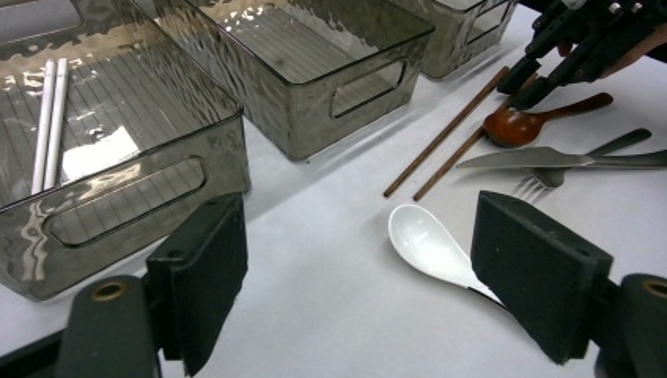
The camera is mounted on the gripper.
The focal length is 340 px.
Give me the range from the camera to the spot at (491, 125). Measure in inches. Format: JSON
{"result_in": 12.0}
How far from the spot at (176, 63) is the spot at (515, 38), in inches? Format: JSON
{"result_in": 16.5}
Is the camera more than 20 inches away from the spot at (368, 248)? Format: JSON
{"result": false}
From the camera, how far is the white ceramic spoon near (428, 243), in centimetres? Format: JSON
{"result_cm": 23.5}
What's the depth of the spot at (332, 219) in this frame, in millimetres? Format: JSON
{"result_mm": 253}
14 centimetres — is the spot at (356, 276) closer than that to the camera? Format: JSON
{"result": false}
